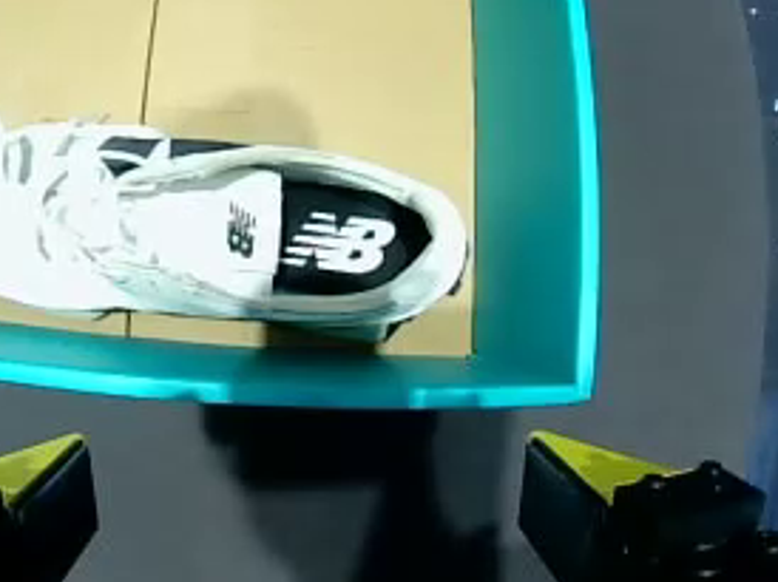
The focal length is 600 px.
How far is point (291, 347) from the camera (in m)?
0.349
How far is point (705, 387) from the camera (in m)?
0.379
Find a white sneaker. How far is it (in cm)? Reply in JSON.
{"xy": [194, 228], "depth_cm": 26.3}
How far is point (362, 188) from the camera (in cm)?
29.1
